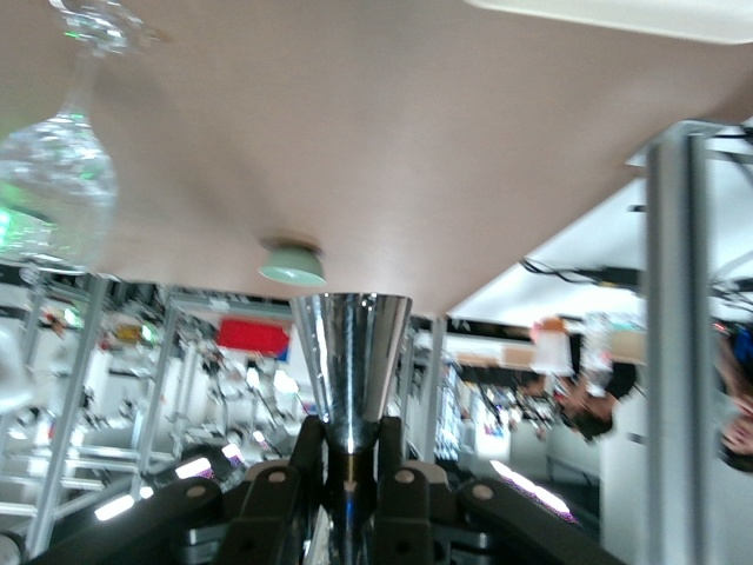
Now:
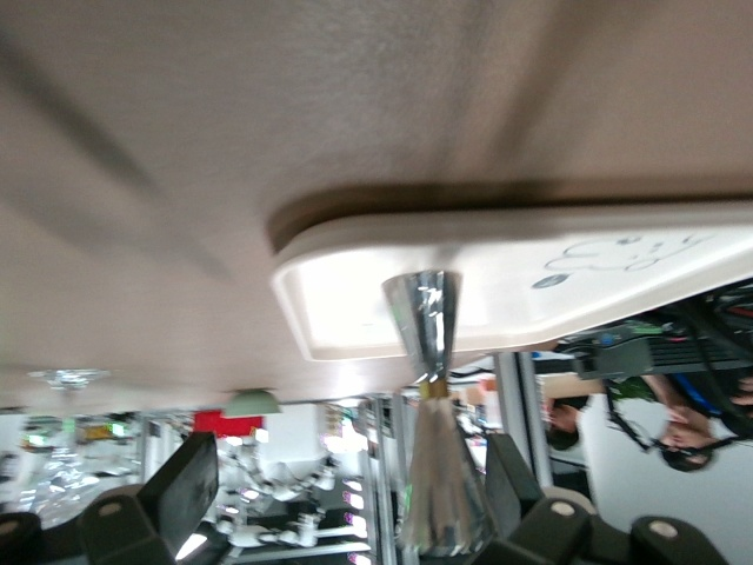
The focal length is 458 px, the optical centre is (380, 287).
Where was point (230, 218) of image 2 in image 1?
out of view
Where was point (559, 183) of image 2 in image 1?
out of view
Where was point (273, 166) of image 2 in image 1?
out of view
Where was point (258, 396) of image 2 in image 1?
[302, 253]
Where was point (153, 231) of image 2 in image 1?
out of view
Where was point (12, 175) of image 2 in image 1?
out of view
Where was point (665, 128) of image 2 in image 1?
out of view
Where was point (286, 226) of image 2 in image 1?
out of view
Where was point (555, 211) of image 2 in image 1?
out of view
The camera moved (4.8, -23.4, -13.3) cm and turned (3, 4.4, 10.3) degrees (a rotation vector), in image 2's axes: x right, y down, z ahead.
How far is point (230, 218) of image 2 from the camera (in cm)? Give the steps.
Same point in image 1: out of view, so can't triangulate
Depth by eye ≈ 14.2 cm
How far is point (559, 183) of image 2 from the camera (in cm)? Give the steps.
Same point in image 1: out of view, so can't triangulate
Depth by eye ≈ 13.8 cm
